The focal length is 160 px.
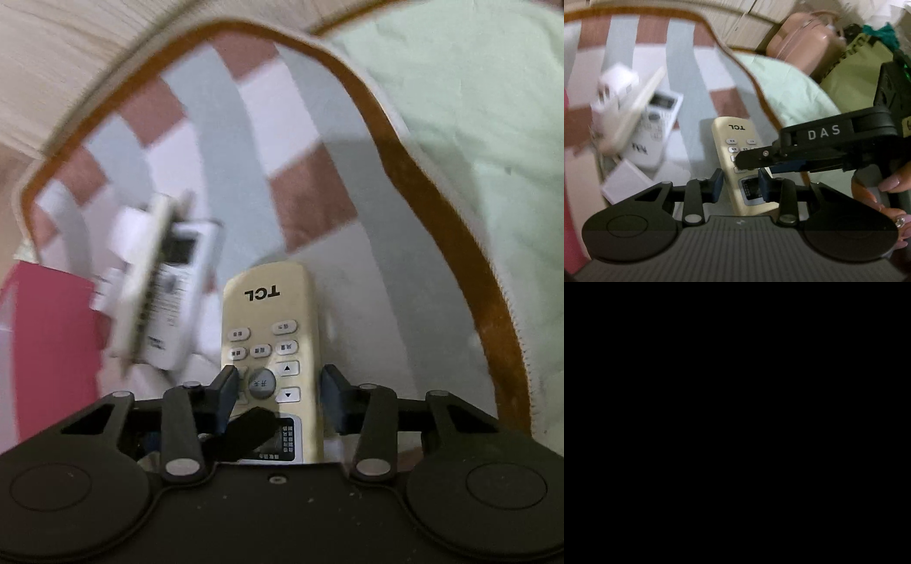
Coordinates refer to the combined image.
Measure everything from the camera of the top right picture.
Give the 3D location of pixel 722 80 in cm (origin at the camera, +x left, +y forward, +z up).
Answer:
(3.3, 30.0, 10.5)

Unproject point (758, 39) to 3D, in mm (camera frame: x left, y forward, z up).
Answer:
(-62, 468, 313)

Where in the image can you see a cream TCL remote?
(735,149)

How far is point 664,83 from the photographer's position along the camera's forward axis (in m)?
0.25

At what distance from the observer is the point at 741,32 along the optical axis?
1.350 ft

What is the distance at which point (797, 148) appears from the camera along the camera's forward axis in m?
0.10

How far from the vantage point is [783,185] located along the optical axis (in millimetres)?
94

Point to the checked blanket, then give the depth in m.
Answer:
(703, 71), 0.295 m

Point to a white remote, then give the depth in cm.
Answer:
[655,126], 18.5 cm

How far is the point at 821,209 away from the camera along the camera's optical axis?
6.1 cm

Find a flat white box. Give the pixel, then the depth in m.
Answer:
[622,184], 0.125 m

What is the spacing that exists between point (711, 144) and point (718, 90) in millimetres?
111

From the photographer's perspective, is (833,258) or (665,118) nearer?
(833,258)

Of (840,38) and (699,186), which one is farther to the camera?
(840,38)

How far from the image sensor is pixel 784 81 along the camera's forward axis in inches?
14.40

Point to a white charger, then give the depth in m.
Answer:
[616,86], 0.174 m

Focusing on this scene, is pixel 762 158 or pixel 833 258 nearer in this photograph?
pixel 833 258

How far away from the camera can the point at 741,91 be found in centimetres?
29.7

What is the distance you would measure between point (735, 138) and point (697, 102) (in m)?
0.10

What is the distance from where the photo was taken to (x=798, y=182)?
243mm

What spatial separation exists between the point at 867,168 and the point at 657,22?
16.34 inches

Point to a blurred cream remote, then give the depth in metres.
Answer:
[633, 113], 0.153 metres

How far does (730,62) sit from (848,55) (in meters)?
0.34
